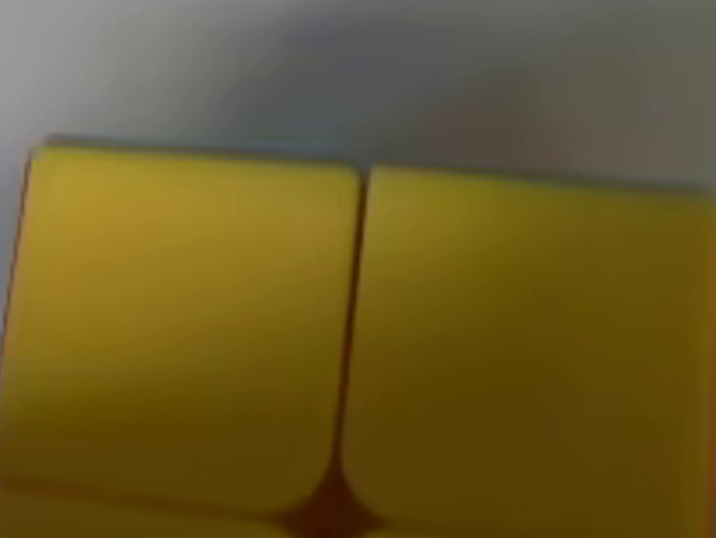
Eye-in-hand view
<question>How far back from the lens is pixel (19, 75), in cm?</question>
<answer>13.9cm</answer>
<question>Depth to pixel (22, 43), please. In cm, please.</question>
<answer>13.9cm</answer>
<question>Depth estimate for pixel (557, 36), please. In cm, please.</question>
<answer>13.4cm</answer>
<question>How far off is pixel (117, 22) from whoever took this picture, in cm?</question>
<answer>13.8cm</answer>
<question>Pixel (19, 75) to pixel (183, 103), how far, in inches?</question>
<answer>0.8in</answer>
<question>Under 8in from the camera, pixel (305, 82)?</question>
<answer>yes</answer>
